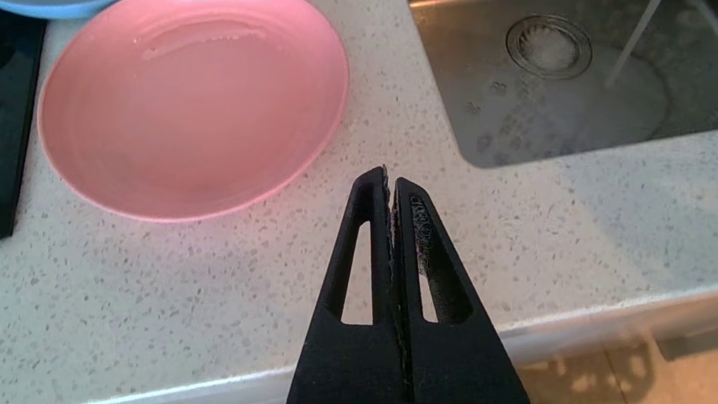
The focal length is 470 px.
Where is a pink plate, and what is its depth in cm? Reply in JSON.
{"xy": [189, 93], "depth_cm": 34.1}
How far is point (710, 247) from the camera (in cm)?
26.7
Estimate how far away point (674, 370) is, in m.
0.963
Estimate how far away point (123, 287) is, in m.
0.272
